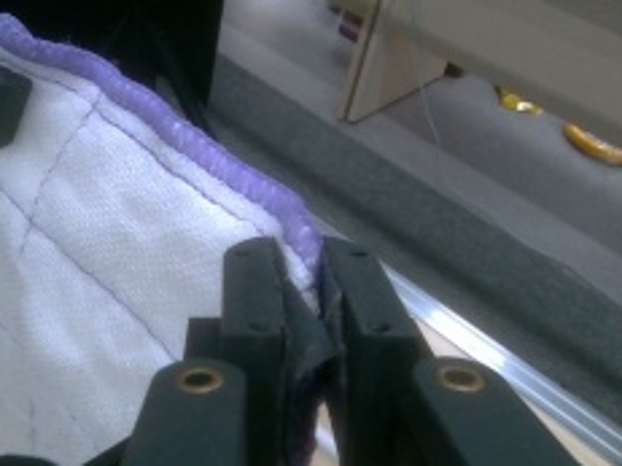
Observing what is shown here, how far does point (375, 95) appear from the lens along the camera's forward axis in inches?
75.98

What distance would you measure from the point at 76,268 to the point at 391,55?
1839 millimetres

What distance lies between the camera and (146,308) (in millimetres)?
113

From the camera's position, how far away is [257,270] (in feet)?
0.291

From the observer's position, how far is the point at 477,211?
67.03 inches

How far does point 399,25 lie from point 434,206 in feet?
1.693

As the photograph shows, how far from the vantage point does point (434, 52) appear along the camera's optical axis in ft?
5.464

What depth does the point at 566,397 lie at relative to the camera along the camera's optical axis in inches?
50.88

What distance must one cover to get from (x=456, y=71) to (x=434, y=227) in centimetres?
94.1

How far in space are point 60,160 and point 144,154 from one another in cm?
2.1

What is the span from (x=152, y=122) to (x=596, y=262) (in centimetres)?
172.6

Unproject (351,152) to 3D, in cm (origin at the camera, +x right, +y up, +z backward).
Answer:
(11.4, 24.0, -178.2)

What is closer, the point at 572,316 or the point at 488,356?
the point at 488,356

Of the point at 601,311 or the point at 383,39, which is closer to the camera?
the point at 601,311

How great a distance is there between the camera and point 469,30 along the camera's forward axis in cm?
157.7

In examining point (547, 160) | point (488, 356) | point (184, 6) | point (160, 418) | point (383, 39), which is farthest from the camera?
point (547, 160)

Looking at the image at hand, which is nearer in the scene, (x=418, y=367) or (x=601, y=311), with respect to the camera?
(x=418, y=367)

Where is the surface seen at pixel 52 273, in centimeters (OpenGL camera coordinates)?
(-5.7, -0.9, -12.4)

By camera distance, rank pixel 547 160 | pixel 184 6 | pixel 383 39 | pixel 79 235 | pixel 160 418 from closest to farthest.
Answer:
pixel 160 418 → pixel 79 235 → pixel 184 6 → pixel 383 39 → pixel 547 160

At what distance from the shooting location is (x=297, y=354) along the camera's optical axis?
85 millimetres

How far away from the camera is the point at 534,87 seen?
5.035ft

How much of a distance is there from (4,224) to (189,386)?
0.088 m

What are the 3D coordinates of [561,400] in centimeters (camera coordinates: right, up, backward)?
(51.6, -34.9, -128.1)
